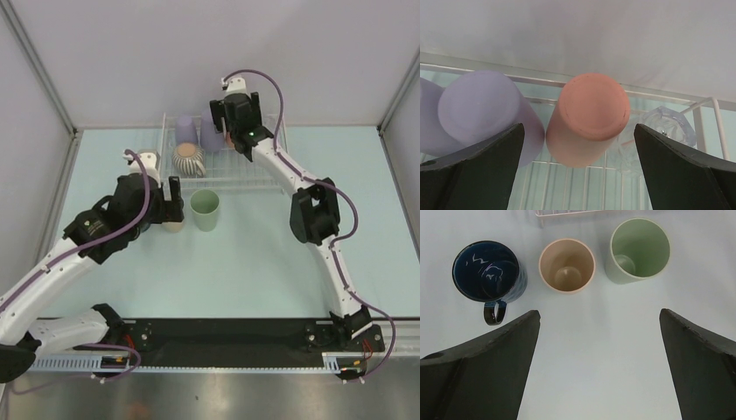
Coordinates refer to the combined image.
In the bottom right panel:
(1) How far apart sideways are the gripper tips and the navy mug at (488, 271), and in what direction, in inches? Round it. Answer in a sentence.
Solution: It's 8 inches to the left.
